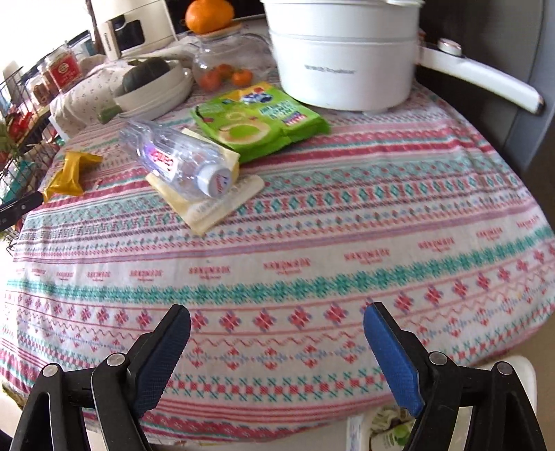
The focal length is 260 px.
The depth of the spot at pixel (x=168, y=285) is 0.227 metres.
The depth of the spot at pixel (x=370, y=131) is 0.308 metres.
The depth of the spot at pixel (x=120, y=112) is 0.384 metres.
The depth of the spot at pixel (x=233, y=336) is 0.196 metres.
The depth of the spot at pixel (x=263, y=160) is 0.303 metres.
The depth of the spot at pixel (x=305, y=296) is 0.207 metres.
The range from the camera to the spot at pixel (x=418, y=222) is 0.226 metres.
